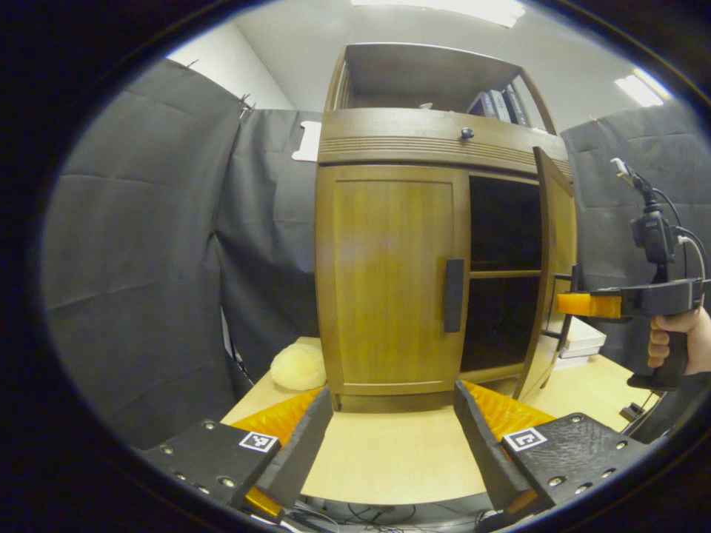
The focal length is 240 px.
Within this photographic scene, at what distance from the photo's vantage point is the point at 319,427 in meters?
0.11

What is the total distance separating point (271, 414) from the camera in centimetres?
10.5

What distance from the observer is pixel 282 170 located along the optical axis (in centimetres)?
105.3

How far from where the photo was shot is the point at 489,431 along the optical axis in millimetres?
71

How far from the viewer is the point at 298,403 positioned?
0.408 ft

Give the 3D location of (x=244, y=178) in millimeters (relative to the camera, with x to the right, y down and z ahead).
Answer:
(-591, -510, 1052)

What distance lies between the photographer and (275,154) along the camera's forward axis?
105.9 cm

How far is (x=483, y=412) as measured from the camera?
9.1 cm

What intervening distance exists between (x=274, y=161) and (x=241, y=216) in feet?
1.16

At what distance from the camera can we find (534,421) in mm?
66

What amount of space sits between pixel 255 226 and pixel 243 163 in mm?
398

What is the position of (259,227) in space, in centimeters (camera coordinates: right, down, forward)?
(-47.5, -21.4, 108.6)

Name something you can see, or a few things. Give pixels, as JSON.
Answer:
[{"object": "cabinet", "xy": [435, 259]}]
